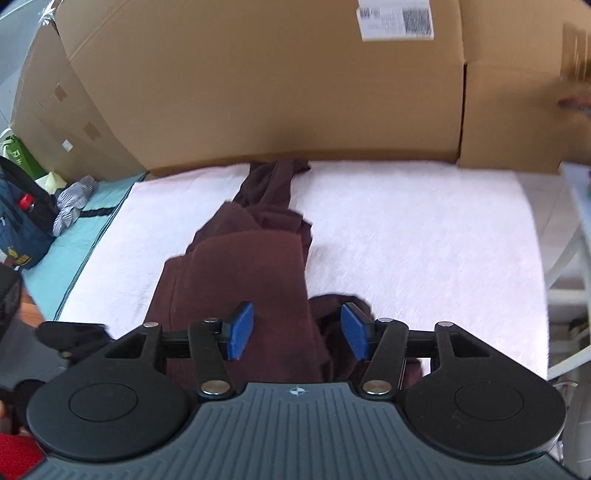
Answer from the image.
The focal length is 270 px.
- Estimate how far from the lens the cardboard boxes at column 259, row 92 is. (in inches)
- 13in
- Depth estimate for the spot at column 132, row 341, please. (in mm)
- 77mm
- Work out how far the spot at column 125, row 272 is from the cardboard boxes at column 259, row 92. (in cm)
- 34cm
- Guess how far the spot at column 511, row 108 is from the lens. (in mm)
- 222mm
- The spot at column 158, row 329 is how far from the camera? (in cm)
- 8cm
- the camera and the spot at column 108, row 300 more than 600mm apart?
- no
